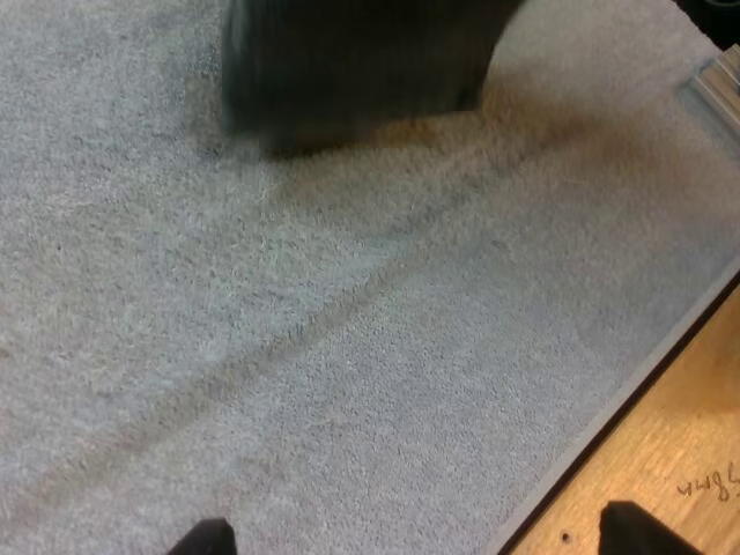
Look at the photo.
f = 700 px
Q: what is distance of point (246,186) to the camera
[cm] Return JSON.
A: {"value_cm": 35.6}
Q: What is the Euclidean distance between point (57,346) and point (246,186) in cm? Return JSON.
A: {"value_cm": 11.8}
Q: I want to know how far point (690,325) is from the camera. [cm] Return JSON.
A: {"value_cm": 42.5}
Q: I want to know how far point (182,108) is from the camera. [cm] Return JSON.
A: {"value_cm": 36.1}
Q: Is point (695,347) nearer than 100 cm to the camera or not? Return JSON.
A: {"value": true}
Q: Of point (701,216) and point (57,346), which has the smaller depth? Return JSON.
A: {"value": "point (57,346)"}
Q: Please compute the straight-line distance between point (701,216) and point (380,450). [cm] Return JSON.
A: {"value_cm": 28.0}
